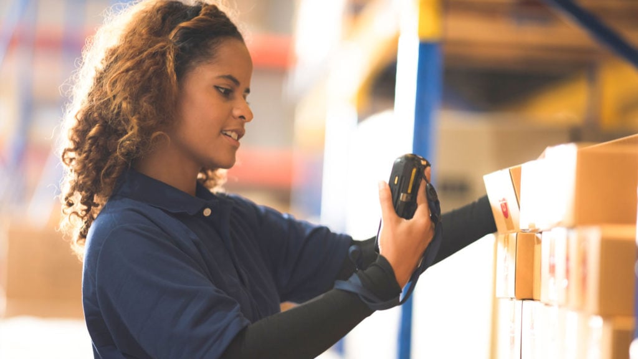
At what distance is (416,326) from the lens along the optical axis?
9.87ft

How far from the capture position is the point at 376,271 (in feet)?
4.44

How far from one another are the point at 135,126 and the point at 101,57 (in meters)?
0.26

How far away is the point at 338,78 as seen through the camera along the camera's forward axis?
564 centimetres

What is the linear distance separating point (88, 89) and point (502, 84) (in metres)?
4.50

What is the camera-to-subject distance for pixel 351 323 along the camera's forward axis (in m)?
1.36

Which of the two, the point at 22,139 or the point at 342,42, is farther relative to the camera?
the point at 22,139

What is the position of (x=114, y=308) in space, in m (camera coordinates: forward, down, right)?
(1.45, 0.25, -0.39)

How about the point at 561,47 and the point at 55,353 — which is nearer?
the point at 561,47

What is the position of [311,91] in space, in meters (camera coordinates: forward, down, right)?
(8.29, -0.96, -0.09)

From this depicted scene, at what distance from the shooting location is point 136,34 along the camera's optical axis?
174 cm

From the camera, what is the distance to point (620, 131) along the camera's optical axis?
13.4 ft

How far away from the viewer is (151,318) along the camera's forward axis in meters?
1.37

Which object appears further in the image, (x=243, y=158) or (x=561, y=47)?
(x=243, y=158)

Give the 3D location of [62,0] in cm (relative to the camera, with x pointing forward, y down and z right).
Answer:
(1647, -389, -556)

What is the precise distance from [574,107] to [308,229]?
3.39 m

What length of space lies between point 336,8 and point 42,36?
1062 cm

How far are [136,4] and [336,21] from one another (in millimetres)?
3196

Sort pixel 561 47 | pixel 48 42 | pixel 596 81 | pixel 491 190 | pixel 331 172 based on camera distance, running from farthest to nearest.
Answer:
pixel 48 42, pixel 331 172, pixel 596 81, pixel 561 47, pixel 491 190

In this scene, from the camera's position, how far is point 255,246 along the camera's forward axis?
6.08ft

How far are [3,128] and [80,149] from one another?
1368cm

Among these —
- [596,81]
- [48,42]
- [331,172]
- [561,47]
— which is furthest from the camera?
[48,42]

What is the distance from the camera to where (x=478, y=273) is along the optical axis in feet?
7.36
